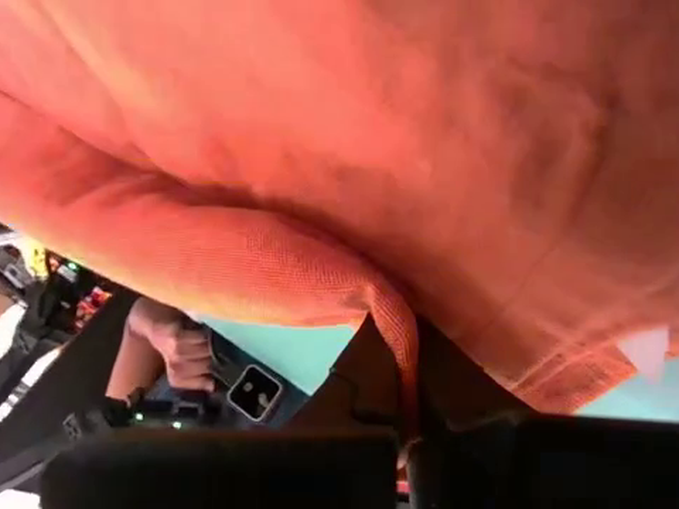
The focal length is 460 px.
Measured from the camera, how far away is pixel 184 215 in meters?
0.13

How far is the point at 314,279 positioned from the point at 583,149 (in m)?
0.06

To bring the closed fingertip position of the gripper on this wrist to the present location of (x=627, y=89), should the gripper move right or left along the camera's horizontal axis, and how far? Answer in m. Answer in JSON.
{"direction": "right", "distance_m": 0.032}

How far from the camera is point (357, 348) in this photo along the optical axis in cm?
8.4

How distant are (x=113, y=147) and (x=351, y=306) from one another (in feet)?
0.31

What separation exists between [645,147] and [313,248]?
2.76 inches

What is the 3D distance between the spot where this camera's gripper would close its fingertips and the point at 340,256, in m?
0.02

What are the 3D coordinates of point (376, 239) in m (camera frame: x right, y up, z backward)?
(0.009, 0.004, -0.113)

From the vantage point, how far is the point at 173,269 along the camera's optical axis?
0.13 m

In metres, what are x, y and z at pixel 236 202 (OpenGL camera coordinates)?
(-0.029, 0.015, -0.130)

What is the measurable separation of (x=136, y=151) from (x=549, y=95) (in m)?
0.12

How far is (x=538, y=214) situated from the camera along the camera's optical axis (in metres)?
0.09

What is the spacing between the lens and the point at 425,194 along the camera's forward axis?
0.319ft

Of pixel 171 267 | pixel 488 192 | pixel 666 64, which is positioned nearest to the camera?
pixel 666 64

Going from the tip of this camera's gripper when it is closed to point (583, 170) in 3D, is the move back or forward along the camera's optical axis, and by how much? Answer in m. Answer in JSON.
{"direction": "back", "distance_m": 0.030}

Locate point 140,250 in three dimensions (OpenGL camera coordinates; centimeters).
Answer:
(-5.7, 0.1, -13.1)

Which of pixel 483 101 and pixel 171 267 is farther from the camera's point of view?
pixel 171 267

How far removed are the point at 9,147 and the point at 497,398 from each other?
17.1 centimetres

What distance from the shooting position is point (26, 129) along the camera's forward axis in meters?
0.15

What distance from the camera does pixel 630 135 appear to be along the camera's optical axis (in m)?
0.07

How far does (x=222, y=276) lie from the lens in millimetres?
119

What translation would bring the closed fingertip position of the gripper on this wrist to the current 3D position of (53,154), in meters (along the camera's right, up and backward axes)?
(-0.105, 0.052, -0.041)

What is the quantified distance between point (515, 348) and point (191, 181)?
0.10m

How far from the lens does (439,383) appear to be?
0.232 ft

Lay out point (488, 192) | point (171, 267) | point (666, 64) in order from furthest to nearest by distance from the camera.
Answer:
1. point (171, 267)
2. point (488, 192)
3. point (666, 64)

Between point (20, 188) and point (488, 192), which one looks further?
point (20, 188)
